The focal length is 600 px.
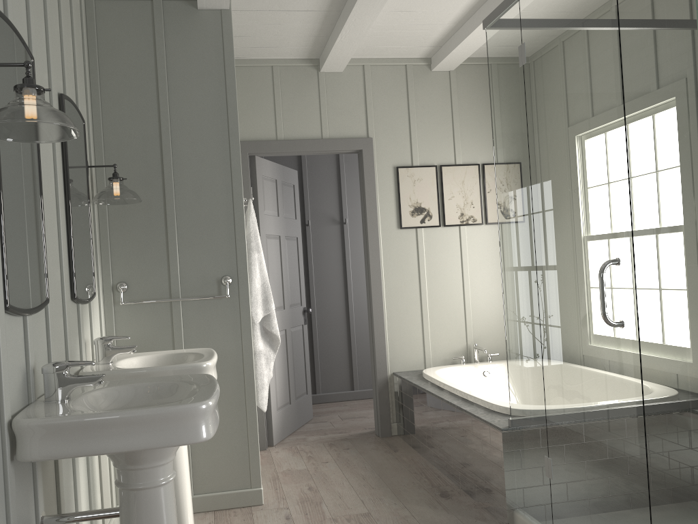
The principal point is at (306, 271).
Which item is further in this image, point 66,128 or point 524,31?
point 524,31

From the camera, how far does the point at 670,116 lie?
1.73 meters

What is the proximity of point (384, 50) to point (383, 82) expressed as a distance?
0.24 m

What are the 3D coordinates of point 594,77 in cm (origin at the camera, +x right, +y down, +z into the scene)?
(98, -66, 205)

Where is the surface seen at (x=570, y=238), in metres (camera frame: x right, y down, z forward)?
(0.98, -0.12, 2.24)

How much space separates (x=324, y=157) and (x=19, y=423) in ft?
14.7

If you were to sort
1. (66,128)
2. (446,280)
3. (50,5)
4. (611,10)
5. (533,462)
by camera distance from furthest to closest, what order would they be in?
(446,280) > (533,462) > (50,5) > (611,10) > (66,128)

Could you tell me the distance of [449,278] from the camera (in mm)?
4520

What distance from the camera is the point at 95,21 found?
3148mm

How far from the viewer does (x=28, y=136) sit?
1.63m

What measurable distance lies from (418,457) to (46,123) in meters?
3.12

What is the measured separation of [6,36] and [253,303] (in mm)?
1863

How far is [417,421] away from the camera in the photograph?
156 inches

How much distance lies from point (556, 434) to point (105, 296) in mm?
2238

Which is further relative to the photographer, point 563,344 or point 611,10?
point 563,344

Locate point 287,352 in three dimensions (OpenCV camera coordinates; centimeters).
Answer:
(-15, 63, 468)

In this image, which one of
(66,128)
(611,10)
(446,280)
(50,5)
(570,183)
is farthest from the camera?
(446,280)

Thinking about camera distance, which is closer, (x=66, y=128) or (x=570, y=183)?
(x=66, y=128)

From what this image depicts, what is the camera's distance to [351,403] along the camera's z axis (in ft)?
18.3

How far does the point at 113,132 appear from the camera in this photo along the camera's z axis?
3167mm

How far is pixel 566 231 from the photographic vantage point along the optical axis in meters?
2.27

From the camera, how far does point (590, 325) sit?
2.16m

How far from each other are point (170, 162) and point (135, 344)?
3.21 feet
